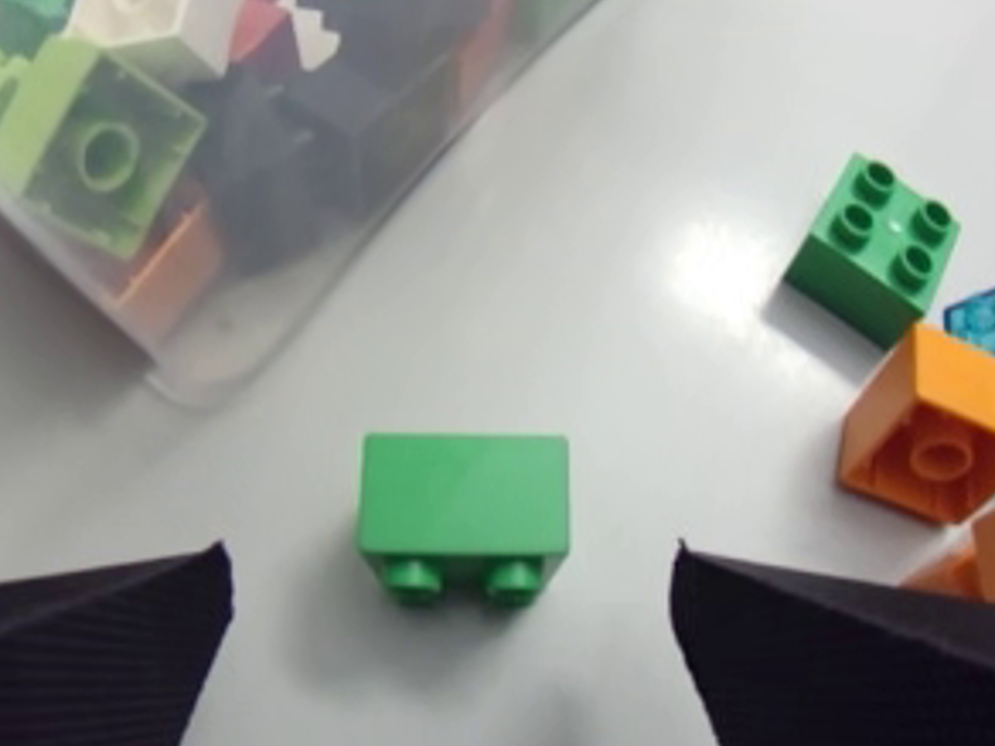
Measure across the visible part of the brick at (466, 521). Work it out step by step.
Actual span ≈ 3.1 cm
Edges: (359, 521), (567, 521)
Apparent span = 567 - 359 = 208 px
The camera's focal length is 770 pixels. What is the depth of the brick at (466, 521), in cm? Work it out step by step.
Depth = focal length × actual span / apparent span = 770 × 3.1 / 208 = 11.5 cm
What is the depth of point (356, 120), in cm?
13.3
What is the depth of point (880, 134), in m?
0.183
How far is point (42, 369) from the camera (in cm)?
15.9
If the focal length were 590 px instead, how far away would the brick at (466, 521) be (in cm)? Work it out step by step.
Depth = focal length × actual span / apparent span = 590 × 3.1 / 208 = 8.8 cm
